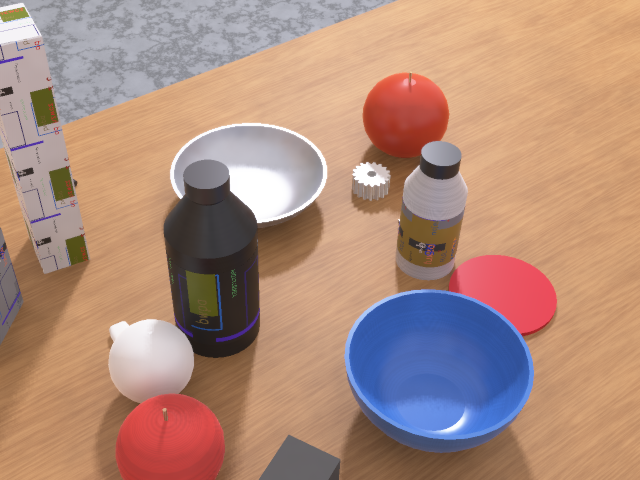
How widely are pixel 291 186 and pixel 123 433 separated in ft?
1.02

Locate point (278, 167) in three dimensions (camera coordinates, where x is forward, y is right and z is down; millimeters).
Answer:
(800, -38, -66)

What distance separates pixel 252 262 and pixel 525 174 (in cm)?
32.5

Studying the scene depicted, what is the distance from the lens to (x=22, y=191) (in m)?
0.64

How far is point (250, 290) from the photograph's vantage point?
620mm

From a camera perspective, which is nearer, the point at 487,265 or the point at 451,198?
the point at 451,198

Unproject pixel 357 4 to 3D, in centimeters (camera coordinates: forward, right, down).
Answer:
(234.9, 10.1, -63.1)

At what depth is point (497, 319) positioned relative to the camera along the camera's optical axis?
61.9cm

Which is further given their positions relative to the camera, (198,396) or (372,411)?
(198,396)

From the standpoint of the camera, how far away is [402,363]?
2.105 ft

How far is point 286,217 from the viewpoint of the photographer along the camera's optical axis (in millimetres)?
719

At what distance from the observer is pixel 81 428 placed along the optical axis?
60.2 cm

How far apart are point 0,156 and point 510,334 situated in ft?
1.62

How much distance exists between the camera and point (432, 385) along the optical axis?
632mm

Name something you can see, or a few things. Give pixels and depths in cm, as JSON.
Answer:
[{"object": "gear", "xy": [370, 181], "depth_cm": 77.4}, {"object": "ball", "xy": [150, 360], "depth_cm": 58.0}]

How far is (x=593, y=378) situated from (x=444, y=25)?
1.649 feet

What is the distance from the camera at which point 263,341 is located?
662 mm

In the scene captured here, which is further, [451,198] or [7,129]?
[451,198]
